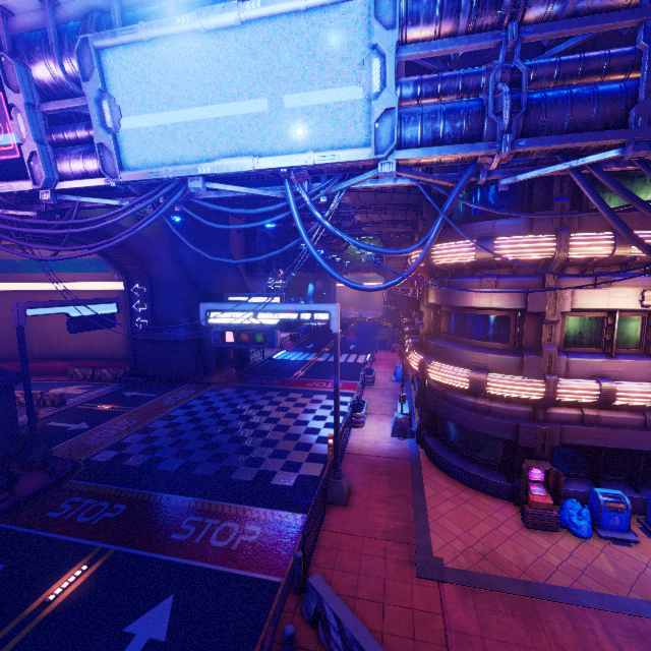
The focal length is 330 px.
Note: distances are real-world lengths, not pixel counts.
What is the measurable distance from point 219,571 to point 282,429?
9.16m

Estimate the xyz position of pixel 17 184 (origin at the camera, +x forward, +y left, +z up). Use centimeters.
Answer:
(892, 843, 386)

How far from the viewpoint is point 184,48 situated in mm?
7180

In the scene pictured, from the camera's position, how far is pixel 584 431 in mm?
11156

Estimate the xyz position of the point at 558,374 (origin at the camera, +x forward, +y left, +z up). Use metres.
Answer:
(10.98, -7.88, -1.66)

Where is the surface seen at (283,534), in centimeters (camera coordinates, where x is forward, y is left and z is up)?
(1064, 138, -683)

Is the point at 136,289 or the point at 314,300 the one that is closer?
the point at 136,289

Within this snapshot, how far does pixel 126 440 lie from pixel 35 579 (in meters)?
8.50

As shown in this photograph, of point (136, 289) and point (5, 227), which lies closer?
point (5, 227)

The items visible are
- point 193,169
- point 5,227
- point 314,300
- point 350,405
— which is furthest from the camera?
point 314,300

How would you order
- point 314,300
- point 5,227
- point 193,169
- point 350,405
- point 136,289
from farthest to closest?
point 314,300
point 136,289
point 350,405
point 5,227
point 193,169

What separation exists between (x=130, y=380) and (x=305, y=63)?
27546mm

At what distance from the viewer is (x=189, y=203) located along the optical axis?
26.2 metres

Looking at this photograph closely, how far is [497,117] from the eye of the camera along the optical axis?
711cm

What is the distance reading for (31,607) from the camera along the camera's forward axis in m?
8.27

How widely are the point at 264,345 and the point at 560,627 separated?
424 inches

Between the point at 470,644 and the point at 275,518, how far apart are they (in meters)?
6.51

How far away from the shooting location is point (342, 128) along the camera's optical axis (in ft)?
22.9

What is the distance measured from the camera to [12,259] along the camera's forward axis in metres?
27.3

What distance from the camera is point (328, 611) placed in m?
7.22

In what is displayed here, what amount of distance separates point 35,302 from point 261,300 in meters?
14.7

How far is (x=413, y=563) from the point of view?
9281mm

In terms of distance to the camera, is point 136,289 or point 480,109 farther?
point 136,289
